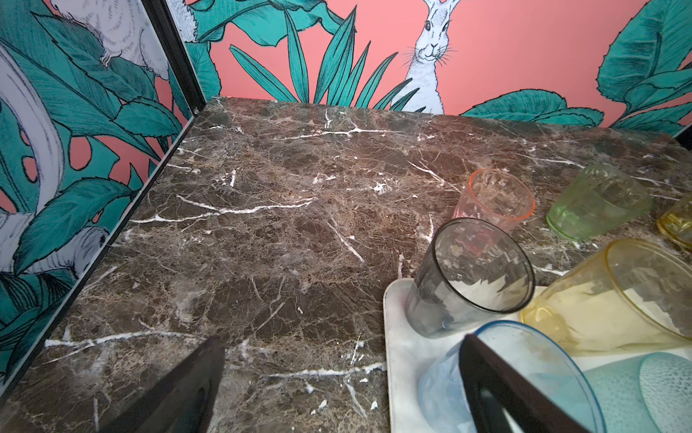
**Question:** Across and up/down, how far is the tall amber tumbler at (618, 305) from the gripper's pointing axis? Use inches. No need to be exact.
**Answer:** It's 9 inches right and 3 inches down.

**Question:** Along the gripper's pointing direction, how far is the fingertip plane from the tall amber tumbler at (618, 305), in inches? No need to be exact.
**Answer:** About 3 inches, forward only.

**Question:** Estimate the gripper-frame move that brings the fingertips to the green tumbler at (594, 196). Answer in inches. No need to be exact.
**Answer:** You'd move 14 inches right, 2 inches down and 9 inches forward.

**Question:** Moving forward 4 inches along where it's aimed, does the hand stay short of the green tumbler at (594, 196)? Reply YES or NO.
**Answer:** YES

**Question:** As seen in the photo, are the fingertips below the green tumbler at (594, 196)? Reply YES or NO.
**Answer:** YES.

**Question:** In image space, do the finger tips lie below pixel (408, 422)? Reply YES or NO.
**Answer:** NO.

